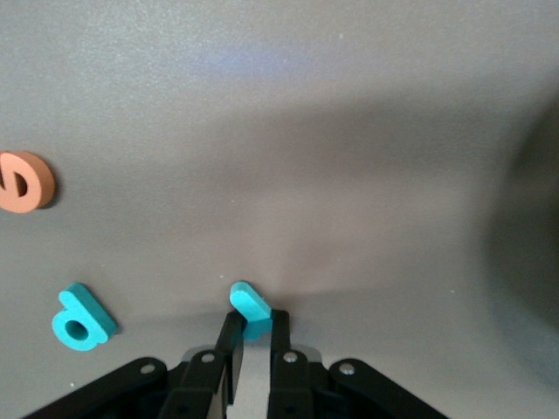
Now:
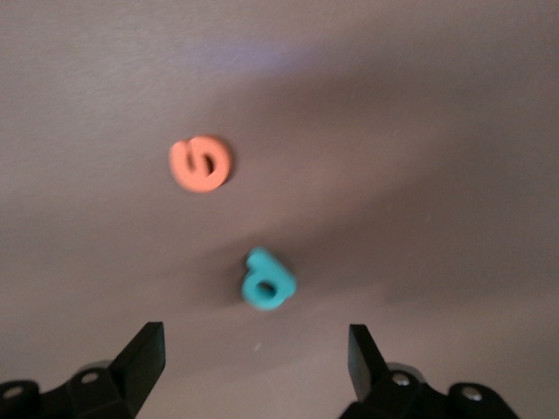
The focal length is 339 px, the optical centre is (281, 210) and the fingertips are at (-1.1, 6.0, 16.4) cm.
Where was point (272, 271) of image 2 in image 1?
[83, 313]
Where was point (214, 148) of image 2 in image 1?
[28, 169]
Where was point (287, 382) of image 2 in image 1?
out of view
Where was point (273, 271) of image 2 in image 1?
[85, 313]
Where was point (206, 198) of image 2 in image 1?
[15, 220]
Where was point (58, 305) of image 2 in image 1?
out of view
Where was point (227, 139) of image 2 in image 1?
[51, 162]
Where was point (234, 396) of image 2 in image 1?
out of view
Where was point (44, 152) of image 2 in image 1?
out of view
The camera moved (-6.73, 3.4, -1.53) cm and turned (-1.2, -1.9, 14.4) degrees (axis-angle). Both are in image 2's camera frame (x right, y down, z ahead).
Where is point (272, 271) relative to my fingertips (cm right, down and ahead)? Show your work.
Same point in image 1: (83, 313)
Lens distortion: small
With the camera's turn undone = (83, 313) rotated by (1.2, 1.9, -14.4) degrees = (129, 347)
Parallax in x = 129 − 272 = -143 px
Pixels from centre = 129 − 281 = -152 px
Depth = (focal length × move right − pixels from centre × move ahead) / parallax = (339 × (-6.73) − (-152) × (-1.53)) / (-143) = (-2281.47 − 232.56) / (-143) = -2514.03 / (-143) = 17.6 cm
Right of the camera = (x − centre x) × depth / focal length = (272 − 281) × 17.6 / 339 = -0.5 cm
Down from the camera = (y − centre y) × depth / focal length = (271 − 210) × 17.6 / 339 = 3.2 cm
From the fingertips = (right, down, depth) − fingertips = (-0.5, 3.2, 17.6) − (-1.1, 6.0, 16.4) = (0.6, -2.8, 1.2) cm
Is that point where the fingertips would close? no
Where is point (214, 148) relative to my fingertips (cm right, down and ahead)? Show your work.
Same point in image 1: (28, 169)
Lens distortion: small
With the camera's turn undone = (28, 169) rotated by (1.2, 1.9, -14.4) degrees = (42, 224)
Parallax in x = 42 − 214 = -172 px
Pixels from centre = 42 − 281 = -239 px
Depth = (focal length × move right − pixels from centre × move ahead) / parallax = (339 × (-6.73) − (-239) × (-1.53)) / (-172) = (-2281.47 − 365.67) / (-172) = -2647.14 / (-172) = 15.4 cm
Right of the camera = (x − centre x) × depth / focal length = (214 − 281) × 15.4 / 339 = -3.0 cm
Down from the camera = (y − centre y) × depth / focal length = (148 − 210) × 15.4 / 339 = -2.8 cm
From the fingertips = (right, down, depth) − fingertips = (-3.0, -2.8, 15.4) − (-1.1, 6.0, 16.4) = (-1.9, -8.8, -1.0) cm
Is that point where the fingertips would close? no
